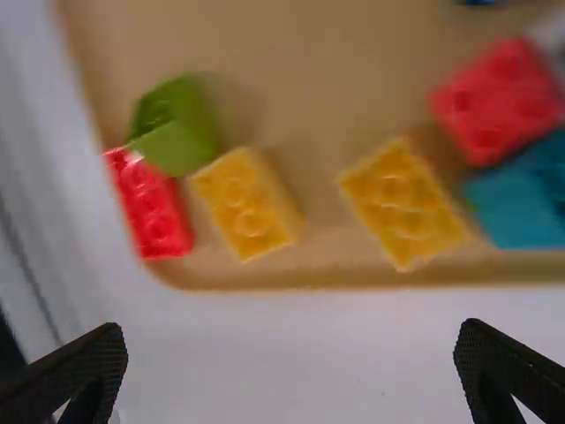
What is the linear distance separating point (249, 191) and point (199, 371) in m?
0.151

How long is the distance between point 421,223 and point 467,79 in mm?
55

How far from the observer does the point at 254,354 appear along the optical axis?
21.8cm

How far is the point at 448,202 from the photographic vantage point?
134mm

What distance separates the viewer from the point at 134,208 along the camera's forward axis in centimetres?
19.9

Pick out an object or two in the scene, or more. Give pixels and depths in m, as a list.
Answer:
- narrow red block (153,209): 0.196 m
- wooden tray (310,52): 0.150 m
- green block (180,132): 0.151 m
- wider red block (497,102): 0.117 m

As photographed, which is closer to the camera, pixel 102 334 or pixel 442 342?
pixel 102 334

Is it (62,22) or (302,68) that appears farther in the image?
(62,22)

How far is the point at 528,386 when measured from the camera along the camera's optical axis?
0.221ft

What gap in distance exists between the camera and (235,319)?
0.213 m

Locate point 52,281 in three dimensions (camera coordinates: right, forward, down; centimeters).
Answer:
(-17.7, 25.4, 4.9)

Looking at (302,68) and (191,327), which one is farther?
(191,327)

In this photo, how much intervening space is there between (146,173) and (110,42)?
0.070 metres

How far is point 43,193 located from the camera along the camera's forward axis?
0.753ft

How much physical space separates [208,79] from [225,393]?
0.666 ft

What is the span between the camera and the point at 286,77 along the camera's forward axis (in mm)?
157

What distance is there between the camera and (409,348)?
18.3cm

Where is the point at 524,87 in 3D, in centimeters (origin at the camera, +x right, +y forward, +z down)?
(7.8, 11.3, -4.2)
